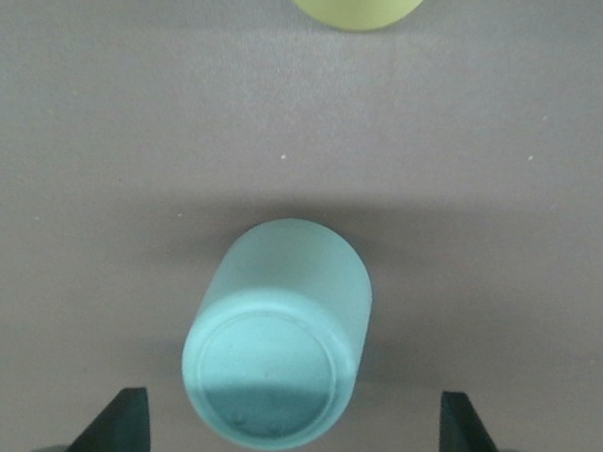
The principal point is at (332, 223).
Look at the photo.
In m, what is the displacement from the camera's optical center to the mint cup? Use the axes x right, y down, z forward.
(-0.018, 0.039, 0.153)
